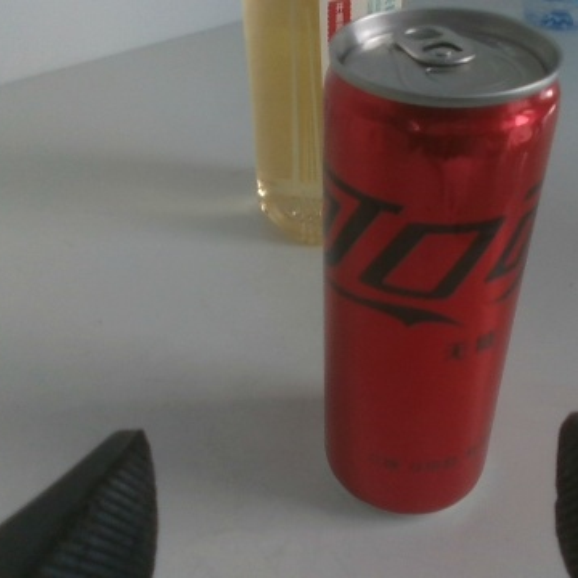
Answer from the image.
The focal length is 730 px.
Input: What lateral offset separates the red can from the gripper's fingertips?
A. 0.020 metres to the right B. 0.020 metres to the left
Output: A
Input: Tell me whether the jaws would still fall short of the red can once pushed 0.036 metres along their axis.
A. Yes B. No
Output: A
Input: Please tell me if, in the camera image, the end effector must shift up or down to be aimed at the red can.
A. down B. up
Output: B
